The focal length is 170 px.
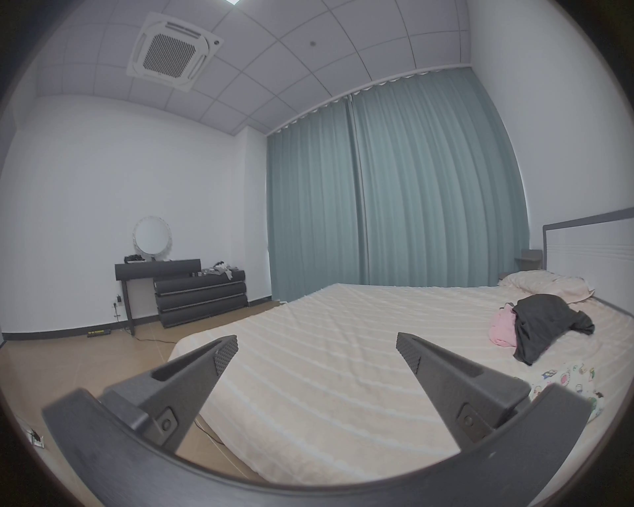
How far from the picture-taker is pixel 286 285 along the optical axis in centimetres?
242.1

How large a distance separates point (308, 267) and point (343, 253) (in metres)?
0.53

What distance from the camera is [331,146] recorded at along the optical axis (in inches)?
79.03

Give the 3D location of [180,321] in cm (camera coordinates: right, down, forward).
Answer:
(-156.3, 77.5, 156.3)

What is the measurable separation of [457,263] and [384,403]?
1567mm

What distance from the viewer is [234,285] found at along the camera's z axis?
218.5cm

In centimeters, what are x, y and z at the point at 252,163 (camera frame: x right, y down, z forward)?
(-102.0, -143.9, 244.7)

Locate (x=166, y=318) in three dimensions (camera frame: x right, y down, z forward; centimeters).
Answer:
(-165.2, 71.4, 143.4)

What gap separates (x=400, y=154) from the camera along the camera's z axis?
1.56 meters

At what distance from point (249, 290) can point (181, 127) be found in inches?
106.09

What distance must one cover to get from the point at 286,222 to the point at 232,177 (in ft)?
4.01

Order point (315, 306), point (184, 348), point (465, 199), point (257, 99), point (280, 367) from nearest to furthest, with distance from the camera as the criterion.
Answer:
point (280, 367), point (184, 348), point (315, 306), point (465, 199), point (257, 99)

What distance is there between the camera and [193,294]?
5.705 feet

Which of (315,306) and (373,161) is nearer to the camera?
(315,306)

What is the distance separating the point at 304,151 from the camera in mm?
2247

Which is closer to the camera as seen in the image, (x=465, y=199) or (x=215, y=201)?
(x=465, y=199)

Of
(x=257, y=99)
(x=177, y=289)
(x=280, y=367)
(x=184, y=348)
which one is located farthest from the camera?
(x=257, y=99)

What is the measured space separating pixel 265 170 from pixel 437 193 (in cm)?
251.3

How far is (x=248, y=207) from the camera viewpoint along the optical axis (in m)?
2.38

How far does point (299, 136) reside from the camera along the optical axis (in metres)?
2.30

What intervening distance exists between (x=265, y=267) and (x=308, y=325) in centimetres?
197.0

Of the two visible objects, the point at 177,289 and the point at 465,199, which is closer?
the point at 465,199

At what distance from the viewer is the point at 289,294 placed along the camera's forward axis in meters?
2.39
